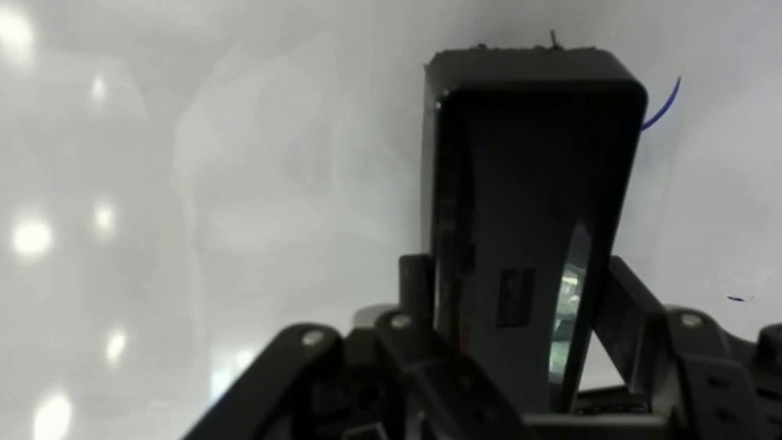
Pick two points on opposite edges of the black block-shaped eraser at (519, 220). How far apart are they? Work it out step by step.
Physical size ≈ 5.1 cm
Edge pixels: (424, 197), (613, 244)
Size in pixels = sqrt((613 - 424)^2 + (244 - 197)^2) = 195 px
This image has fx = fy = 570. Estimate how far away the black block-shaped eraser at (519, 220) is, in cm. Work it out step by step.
Distance from the camera = focal length * physical size / size in pixels = 570 * 5.1 / 195 = 14.9 cm
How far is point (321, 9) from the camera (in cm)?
15.8
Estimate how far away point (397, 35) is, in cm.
16.5
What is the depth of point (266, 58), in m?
0.161
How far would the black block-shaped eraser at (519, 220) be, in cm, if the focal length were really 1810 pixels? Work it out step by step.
Distance from the camera = focal length * physical size / size in pixels = 1810 * 5.1 / 195 = 47.3 cm
